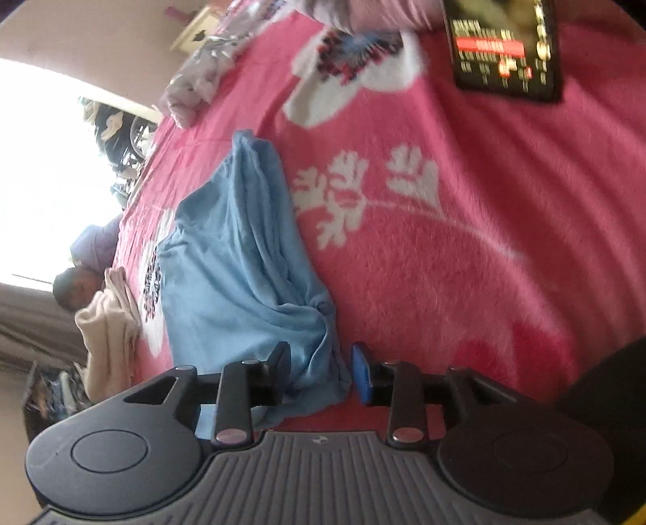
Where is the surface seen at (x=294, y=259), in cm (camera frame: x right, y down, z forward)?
(-1.9, -1.3, 20.9)

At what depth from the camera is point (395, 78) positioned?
19.0 cm

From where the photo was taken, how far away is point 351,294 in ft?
0.610

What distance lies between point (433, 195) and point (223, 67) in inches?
20.38

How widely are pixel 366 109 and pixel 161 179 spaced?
52.9 centimetres

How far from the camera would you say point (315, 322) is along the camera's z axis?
0.167 meters

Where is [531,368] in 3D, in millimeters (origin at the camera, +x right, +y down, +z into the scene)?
(96, 41, 110)

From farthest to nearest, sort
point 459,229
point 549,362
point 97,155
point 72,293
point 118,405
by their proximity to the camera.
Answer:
point 97,155
point 72,293
point 459,229
point 549,362
point 118,405

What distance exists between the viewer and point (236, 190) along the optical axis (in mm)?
242

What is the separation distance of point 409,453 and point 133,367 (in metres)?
0.604

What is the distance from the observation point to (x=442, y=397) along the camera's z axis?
7.9 centimetres

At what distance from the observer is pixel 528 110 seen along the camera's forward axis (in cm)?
12.3

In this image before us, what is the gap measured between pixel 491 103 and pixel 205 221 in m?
0.281

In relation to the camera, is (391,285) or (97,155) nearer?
(391,285)

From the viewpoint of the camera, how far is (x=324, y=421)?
0.173 m

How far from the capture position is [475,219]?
0.140 m

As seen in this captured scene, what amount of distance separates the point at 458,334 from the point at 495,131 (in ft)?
0.380

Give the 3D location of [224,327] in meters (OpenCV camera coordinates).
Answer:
(-0.081, 0.040, 0.237)

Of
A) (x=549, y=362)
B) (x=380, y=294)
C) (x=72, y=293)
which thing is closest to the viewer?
(x=549, y=362)

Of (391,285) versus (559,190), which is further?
(391,285)

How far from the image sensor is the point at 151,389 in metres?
0.069

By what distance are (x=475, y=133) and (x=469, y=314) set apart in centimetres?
10.4

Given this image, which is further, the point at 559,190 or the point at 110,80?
the point at 110,80
